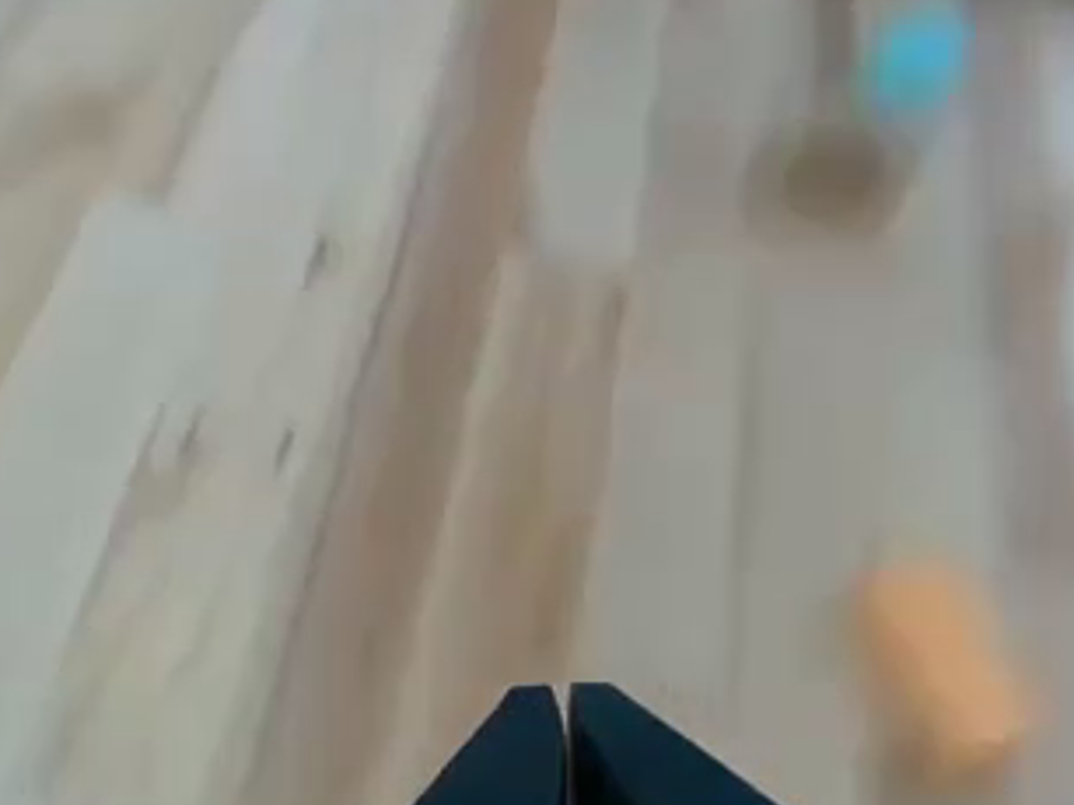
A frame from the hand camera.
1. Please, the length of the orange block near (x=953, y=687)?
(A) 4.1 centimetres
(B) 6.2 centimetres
B
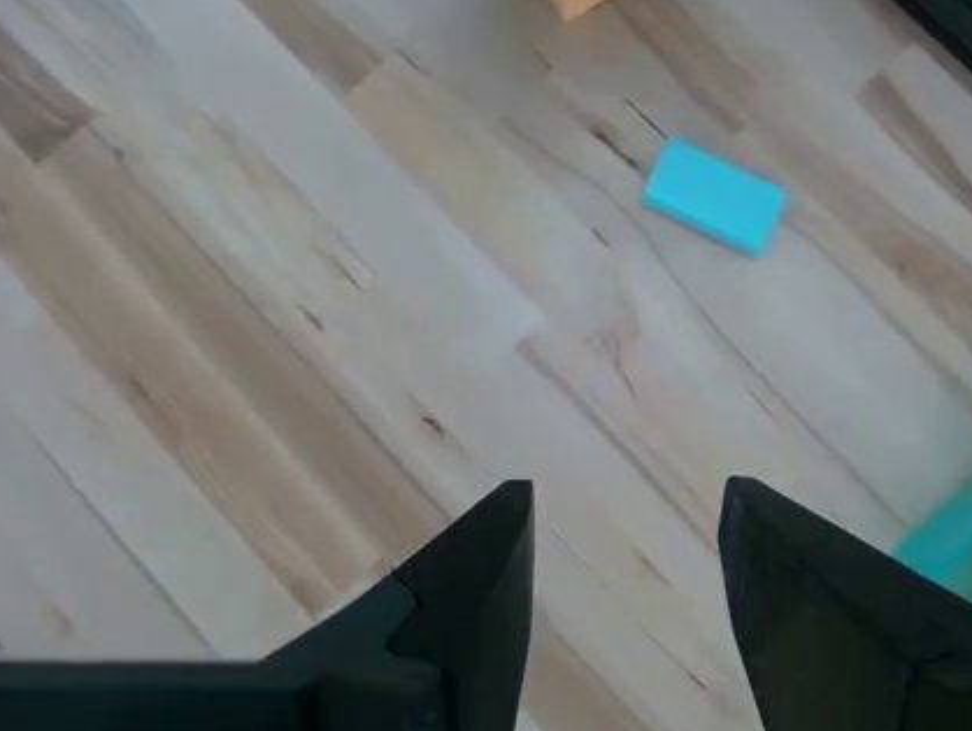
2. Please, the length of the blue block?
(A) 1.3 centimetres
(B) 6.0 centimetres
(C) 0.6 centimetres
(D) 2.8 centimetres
B
